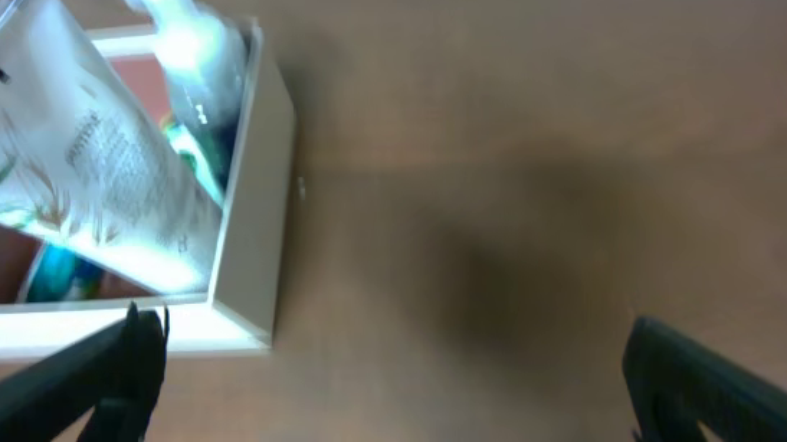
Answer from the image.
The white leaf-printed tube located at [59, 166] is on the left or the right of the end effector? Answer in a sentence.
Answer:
To center on the white leaf-printed tube located at [59, 166], the arm must translate left.
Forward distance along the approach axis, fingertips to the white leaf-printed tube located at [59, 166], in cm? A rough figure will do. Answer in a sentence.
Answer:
Moving straight along its axis, the tool tip reaches the level of the white leaf-printed tube located at [59, 166] after 7 centimeters.
